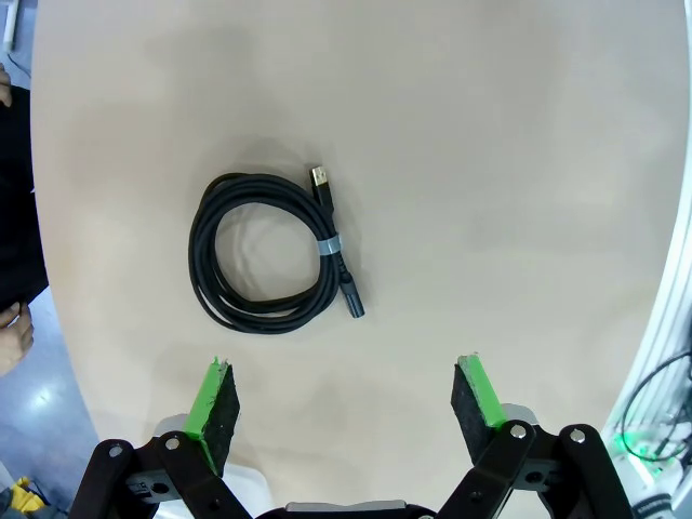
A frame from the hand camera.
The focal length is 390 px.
Q1. Determine whether point (275, 67) is positioned at a distance of less than 50 cm from the camera. Reply YES or NO.
A1. YES

Q2. In terms of distance to the camera, which is greater: point (673, 285) or point (506, 42)?
A2. point (673, 285)

Q3. Of point (256, 482) and point (111, 198), which has the smaller depth?
A3. point (111, 198)

Q4. When you look at this picture and think about how far things are from the camera, which would you say is nearer, point (396, 96) or the black connector at pixel (353, 300)?
A4. point (396, 96)

Q5. Which sits in front relative to the camera, the metal-tipped plug at pixel (321, 183) or point (237, 332)?
A5. metal-tipped plug at pixel (321, 183)

